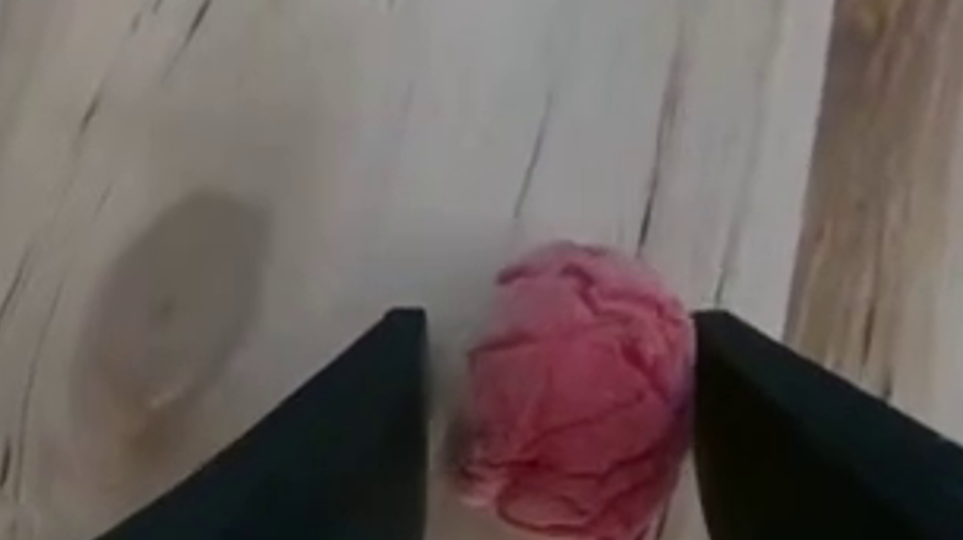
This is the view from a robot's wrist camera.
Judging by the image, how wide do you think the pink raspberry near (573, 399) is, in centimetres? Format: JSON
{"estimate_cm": 2.0}

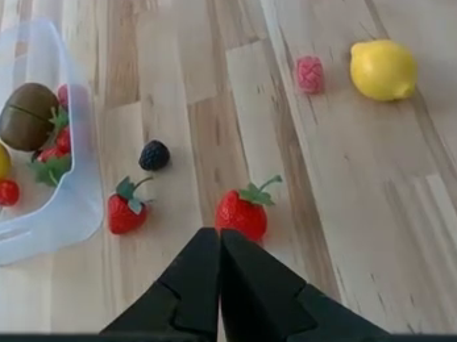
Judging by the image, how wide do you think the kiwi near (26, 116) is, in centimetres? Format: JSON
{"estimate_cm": 4.9}

